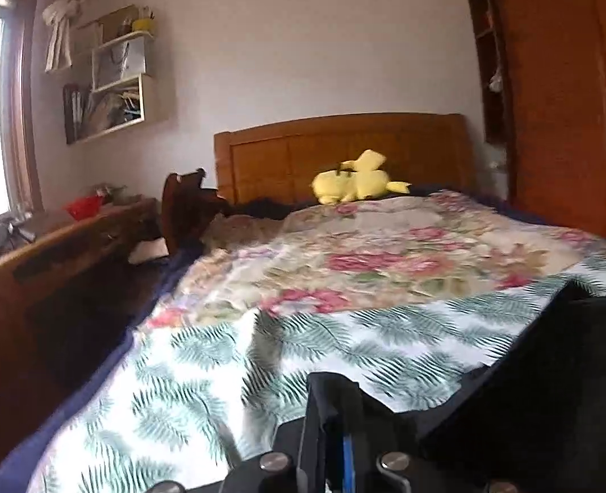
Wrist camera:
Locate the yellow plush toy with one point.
column 353, row 182
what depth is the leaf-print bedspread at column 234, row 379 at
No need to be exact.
Around 502 mm
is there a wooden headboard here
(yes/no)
Yes
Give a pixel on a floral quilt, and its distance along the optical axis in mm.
column 394, row 253, 1086 mm
